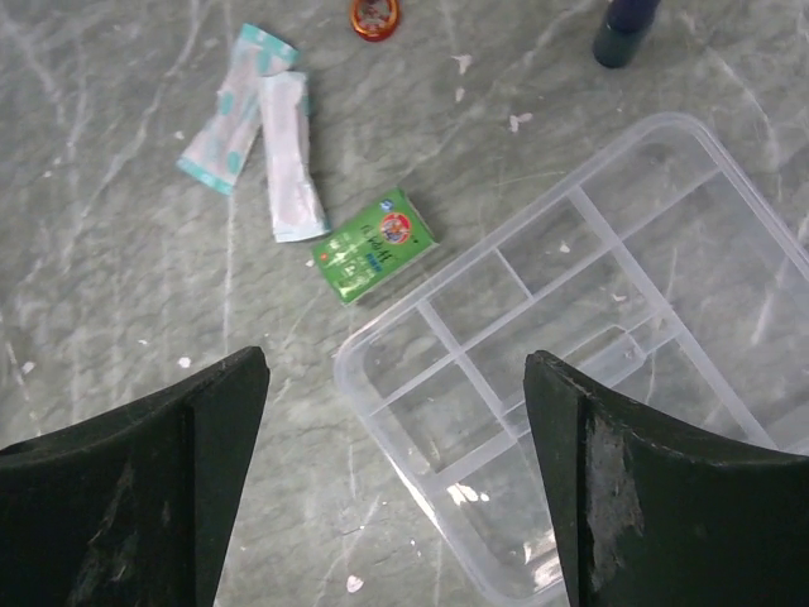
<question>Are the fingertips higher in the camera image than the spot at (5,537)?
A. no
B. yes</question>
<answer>B</answer>
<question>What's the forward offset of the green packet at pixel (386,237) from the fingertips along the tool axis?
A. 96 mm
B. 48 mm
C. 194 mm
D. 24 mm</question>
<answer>A</answer>
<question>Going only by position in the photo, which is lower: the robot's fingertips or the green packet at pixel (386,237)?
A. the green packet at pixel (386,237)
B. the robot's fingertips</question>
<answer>B</answer>
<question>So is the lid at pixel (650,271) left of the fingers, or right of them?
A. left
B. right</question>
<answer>B</answer>
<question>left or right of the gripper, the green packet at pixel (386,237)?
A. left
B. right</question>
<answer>A</answer>
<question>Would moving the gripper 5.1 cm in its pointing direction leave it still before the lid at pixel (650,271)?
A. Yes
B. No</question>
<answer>A</answer>
